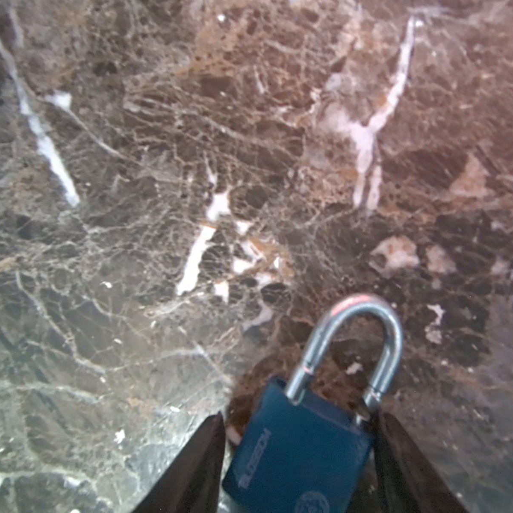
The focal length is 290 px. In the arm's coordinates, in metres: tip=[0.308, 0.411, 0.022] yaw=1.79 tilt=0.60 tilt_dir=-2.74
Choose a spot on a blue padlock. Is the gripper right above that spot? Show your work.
Blue padlock: at (298, 452)
Where the gripper would land: (293, 430)
Error right in the picture ~ 0.002 m
Error up in the picture ~ -0.003 m
Picture right, in the arm's axes = (cos(yaw), sin(yaw)) = (cos(1.79), sin(1.79)) = (-0.217, 0.976)
Picture up, in the arm's axes = (-sin(yaw), cos(yaw)) = (-0.976, -0.217)
Move = error right * picture right + error up * picture up = 0.002 * (-0.217, 0.976) + (-0.003) * (-0.976, -0.217) = (0.002, 0.003) m
New position = tip + move = (0.308, 0.411) + (0.002, 0.003) = (0.310, 0.414) m
Distance to move = sqrt(0.002**2 + 0.003**2) = 0.004 m
Lined up (within 0.02 m)? 0.004 < 0.02, so yes
